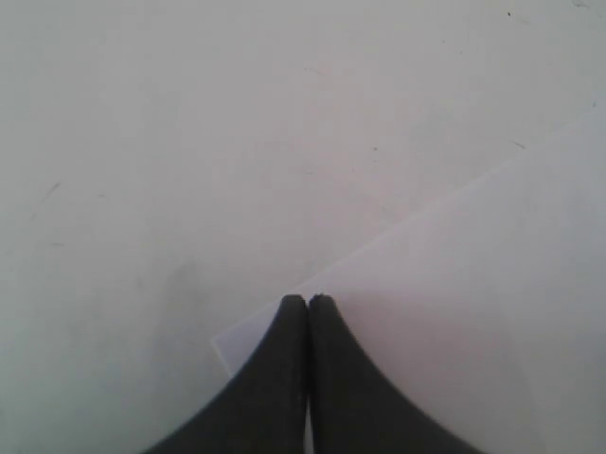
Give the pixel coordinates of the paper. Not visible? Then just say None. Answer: (454, 311)
